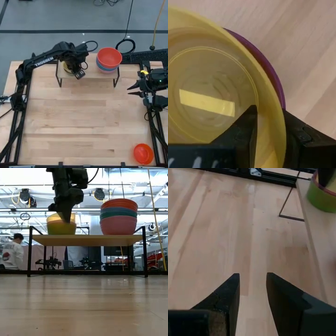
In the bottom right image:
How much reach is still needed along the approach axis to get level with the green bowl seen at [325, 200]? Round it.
I'd say 27 centimetres.

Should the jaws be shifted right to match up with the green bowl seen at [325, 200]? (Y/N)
Y

